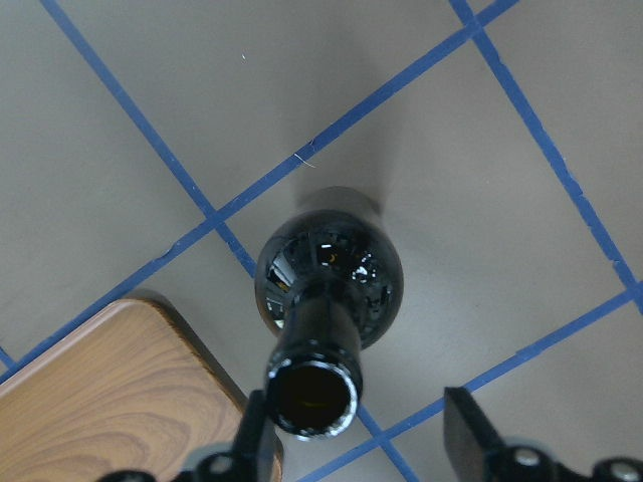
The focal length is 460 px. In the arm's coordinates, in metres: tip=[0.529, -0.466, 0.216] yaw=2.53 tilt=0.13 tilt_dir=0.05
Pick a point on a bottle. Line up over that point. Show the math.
Bottle: at (329, 285)
Where the gripper would land: (361, 348)
Error right in the picture ≈ -0.012 m
Error up in the picture ≈ 0.035 m
Picture right, in the arm's axes = (cos(yaw), sin(yaw)) = (cos(2.53), sin(2.53)) = (-0.819, 0.574)
Picture up, in the arm's axes = (-sin(yaw), cos(yaw)) = (-0.574, -0.819)
Move = error right × picture right + error up × picture up = -0.012 × (-0.819, 0.574) + 0.035 × (-0.574, -0.819) = (-0.010, -0.036) m
New position = tip + move = (0.529, -0.466) + (-0.010, -0.036) = (0.519, -0.502) m
Length of the move = √((-0.010)² + (-0.036)²) = 0.037 m
Lined up already (within 0.02 m)? 0.037 ≥ 0.02, so no
